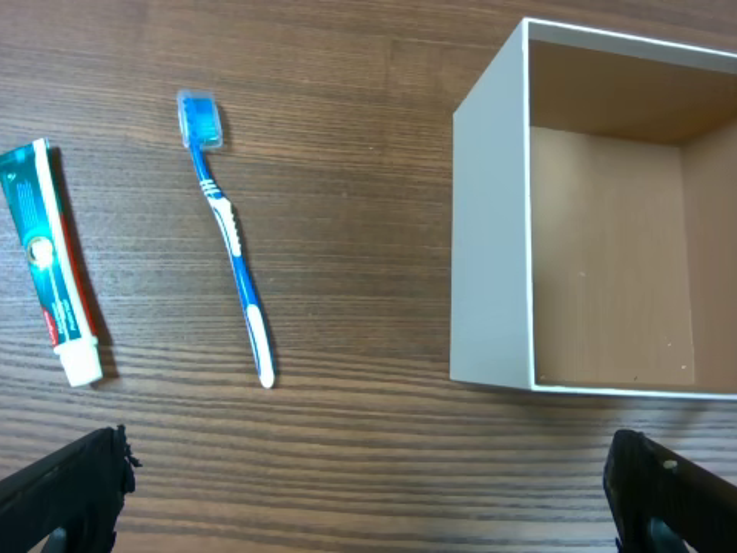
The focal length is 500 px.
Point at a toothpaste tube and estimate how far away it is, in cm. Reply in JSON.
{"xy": [22, 166], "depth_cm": 28.4}
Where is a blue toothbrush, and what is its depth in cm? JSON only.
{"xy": [200, 120], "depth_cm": 30.4}
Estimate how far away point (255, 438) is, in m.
0.291
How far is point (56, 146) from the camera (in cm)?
29.8
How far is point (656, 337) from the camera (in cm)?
34.5
